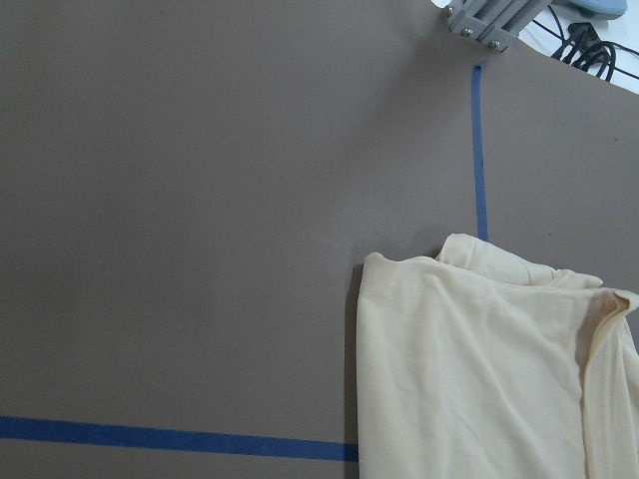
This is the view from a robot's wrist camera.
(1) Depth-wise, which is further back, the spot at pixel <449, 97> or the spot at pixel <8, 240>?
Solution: That would be the spot at pixel <449, 97>.
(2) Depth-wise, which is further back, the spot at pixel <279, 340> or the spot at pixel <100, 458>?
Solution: That would be the spot at pixel <279, 340>.
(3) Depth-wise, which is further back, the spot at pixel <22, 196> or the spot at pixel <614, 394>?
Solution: That would be the spot at pixel <614, 394>.
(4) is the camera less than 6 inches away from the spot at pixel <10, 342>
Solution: no
